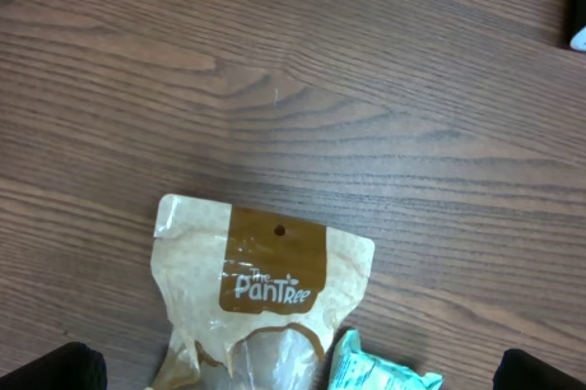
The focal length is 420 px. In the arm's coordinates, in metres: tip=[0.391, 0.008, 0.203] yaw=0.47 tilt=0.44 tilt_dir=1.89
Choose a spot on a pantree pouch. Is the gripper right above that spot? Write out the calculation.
Pantree pouch: at (263, 297)
Spot straight below the gripper: (274, 271)
Error right in the image ≈ -0.006 m
Error up in the image ≈ -0.015 m
Image right, in the arm's axes = (cos(yaw), sin(yaw)) = (cos(0.47), sin(0.47)) = (0.892, 0.453)
Image up, in the arm's axes = (-sin(yaw), cos(yaw)) = (-0.453, 0.892)
Move = error right · image right + error up · image up = -0.006 · (0.892, 0.453) + (-0.015) · (-0.453, 0.892) = (0.001, -0.016) m
Target = tip + move = (0.391, 0.008) + (0.001, -0.016) = (0.392, -0.008) m
Length of the move = √(0.001² + (-0.016)²) = 0.016 m
Lined up (within 0.02 m)? 0.016 < 0.02, so yes
